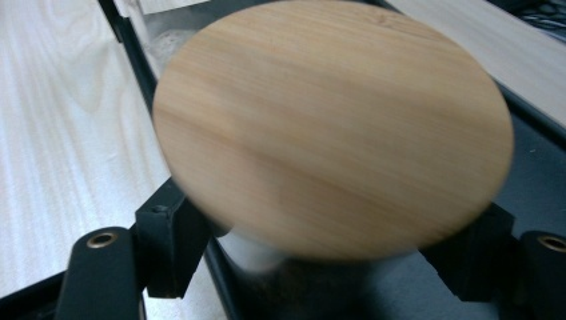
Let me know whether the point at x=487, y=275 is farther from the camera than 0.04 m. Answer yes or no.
yes
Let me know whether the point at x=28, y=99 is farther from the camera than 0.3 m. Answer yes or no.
no
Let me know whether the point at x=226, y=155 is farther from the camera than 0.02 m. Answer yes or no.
yes
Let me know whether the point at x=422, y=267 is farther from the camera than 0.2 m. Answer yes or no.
no
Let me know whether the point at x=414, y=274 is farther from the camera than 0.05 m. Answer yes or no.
yes
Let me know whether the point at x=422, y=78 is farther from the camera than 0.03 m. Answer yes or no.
yes
